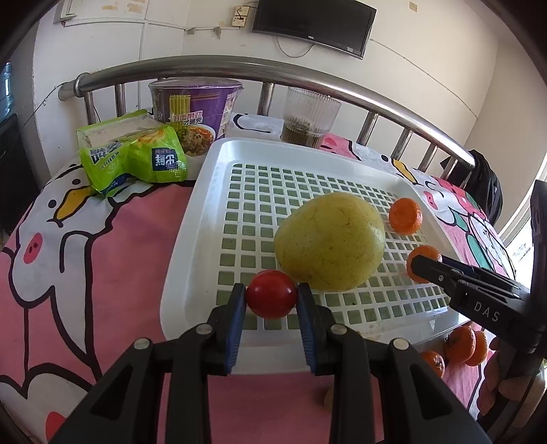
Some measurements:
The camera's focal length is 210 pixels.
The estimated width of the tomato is 1 inch.
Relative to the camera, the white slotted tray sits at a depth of 9 inches.
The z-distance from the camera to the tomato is 4 inches.
